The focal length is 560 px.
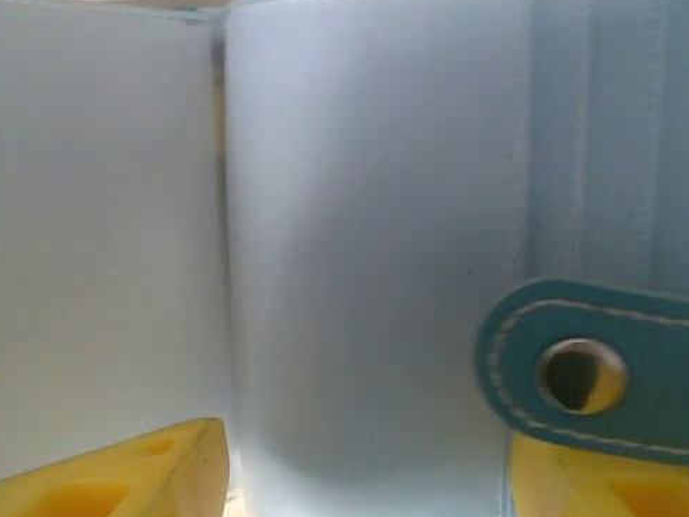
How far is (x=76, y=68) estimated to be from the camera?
0.266ft

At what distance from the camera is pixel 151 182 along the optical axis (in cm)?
9.3

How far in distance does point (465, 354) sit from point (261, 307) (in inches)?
1.31

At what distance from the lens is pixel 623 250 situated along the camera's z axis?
0.243ft

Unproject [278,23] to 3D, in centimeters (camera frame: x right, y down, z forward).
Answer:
(-0.9, -3.3, 7.7)

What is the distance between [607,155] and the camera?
7.2 centimetres

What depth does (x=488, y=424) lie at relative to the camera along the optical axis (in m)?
0.086

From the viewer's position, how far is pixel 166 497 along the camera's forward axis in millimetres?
71

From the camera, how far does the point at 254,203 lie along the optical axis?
87 mm

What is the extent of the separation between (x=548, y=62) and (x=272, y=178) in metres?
0.042

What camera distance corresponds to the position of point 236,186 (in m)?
0.093

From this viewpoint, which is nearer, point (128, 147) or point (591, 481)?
point (591, 481)

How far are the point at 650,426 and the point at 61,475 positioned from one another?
0.074 m

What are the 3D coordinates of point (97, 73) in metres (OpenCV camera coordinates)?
(-0.037, -0.028, 0.083)

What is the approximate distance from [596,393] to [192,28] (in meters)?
0.084

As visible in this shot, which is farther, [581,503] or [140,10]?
[140,10]
